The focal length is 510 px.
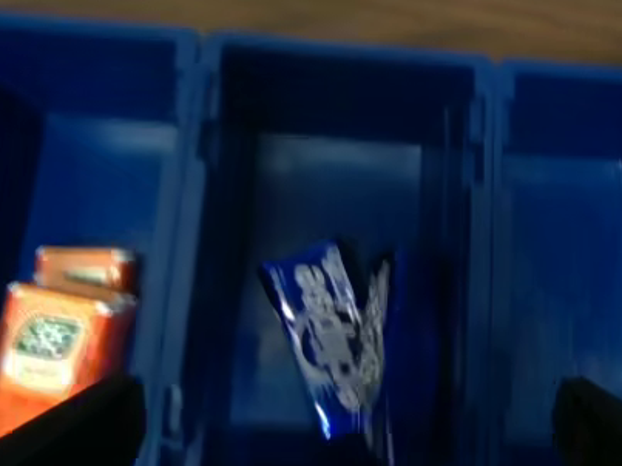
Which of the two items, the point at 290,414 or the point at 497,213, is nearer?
the point at 497,213

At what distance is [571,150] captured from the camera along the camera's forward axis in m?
0.232

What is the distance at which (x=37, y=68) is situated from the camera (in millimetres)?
195

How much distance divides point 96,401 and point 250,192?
0.159 metres

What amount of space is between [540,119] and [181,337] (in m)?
0.163

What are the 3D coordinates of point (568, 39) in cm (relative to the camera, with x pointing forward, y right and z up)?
(25.6, 13.8, 10.3)

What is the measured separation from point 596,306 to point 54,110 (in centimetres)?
26.4

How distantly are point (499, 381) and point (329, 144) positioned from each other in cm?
13.6

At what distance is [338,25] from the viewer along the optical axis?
26.1 cm

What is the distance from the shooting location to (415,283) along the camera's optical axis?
19.4 centimetres

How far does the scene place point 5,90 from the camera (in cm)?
20.5

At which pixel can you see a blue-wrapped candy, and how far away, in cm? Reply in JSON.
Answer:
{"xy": [332, 332], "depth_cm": 20.8}

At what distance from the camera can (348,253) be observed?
0.733ft

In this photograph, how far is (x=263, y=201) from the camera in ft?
0.782

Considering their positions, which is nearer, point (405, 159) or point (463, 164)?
point (463, 164)

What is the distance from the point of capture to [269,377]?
224 millimetres

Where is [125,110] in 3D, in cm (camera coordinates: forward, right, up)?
(23.1, -8.2, 5.5)

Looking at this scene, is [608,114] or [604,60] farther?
[604,60]
